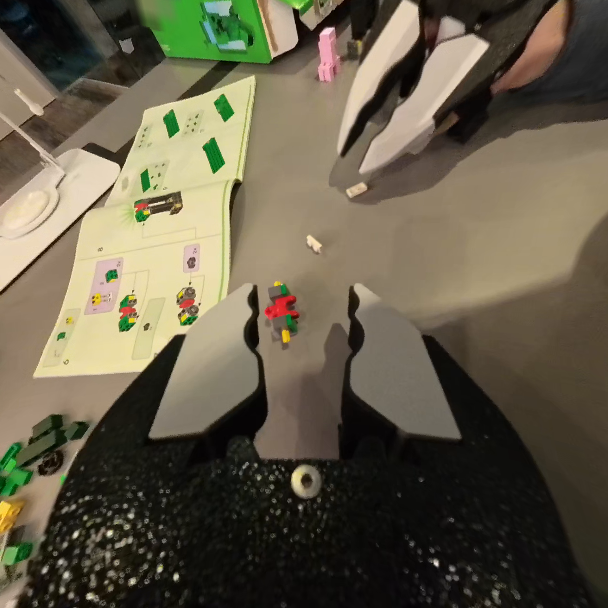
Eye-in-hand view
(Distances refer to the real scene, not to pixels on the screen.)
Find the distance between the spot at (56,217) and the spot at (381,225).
Straight line: 39.0cm.
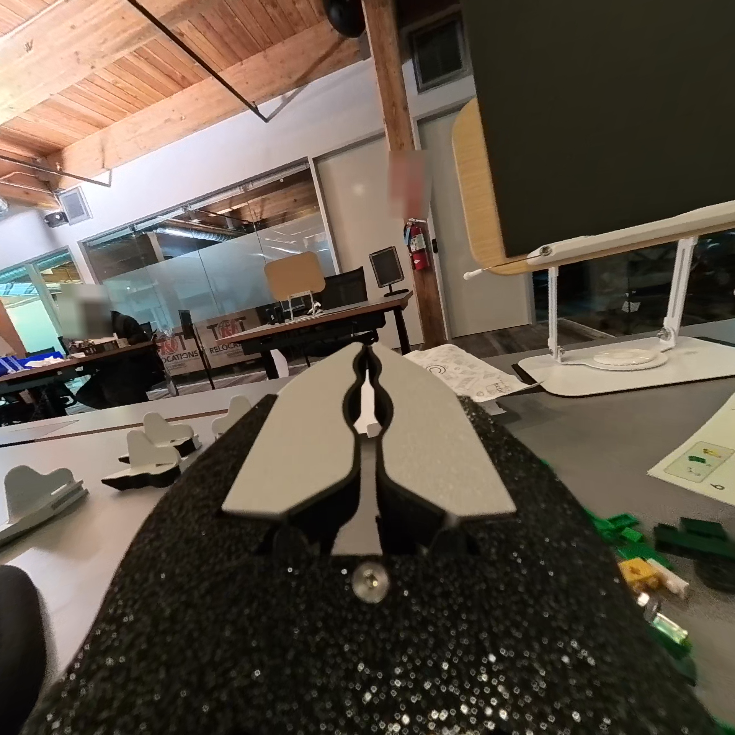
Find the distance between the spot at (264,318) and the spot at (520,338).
Straight line: 325.1cm.
